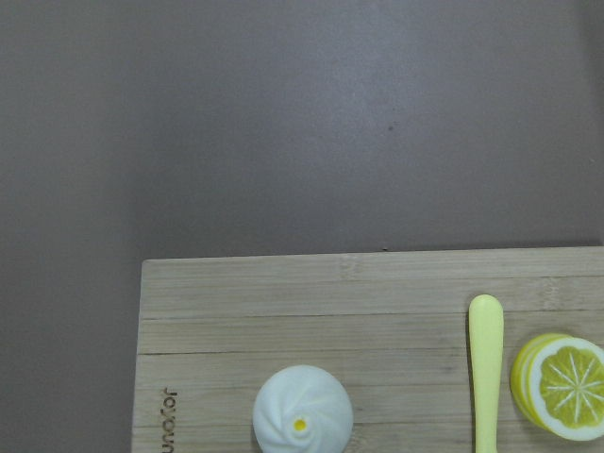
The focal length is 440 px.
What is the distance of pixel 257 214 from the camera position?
12.85 inches

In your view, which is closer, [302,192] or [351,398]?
[351,398]

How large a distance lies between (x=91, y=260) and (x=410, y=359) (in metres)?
0.237

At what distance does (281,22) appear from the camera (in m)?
0.364

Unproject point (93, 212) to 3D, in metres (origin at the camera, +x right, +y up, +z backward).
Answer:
(-0.158, 0.009, -0.329)

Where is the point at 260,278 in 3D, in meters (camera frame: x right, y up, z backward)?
(-0.030, -0.037, -0.300)

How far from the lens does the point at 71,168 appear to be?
338mm

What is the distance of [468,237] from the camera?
31.9 centimetres

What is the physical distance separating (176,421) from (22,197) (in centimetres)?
20.6

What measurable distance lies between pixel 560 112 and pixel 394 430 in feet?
0.880

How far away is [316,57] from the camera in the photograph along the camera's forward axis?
35.6cm

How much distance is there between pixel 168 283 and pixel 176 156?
3.99 inches

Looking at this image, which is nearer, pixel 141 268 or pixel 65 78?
pixel 141 268

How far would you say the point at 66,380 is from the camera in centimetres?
30.2

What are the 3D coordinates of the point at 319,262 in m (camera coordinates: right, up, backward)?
(0.011, -0.026, -0.301)

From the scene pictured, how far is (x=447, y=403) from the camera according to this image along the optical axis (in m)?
0.278

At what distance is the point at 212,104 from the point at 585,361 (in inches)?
12.39

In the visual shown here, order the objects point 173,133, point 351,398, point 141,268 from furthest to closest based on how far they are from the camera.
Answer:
point 173,133 > point 141,268 > point 351,398

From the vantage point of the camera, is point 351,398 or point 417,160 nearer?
point 351,398

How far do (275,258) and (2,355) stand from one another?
0.673ft

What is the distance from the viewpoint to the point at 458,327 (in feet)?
0.945

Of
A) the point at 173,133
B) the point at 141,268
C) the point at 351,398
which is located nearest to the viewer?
the point at 351,398

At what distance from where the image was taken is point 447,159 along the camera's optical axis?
13.12 inches
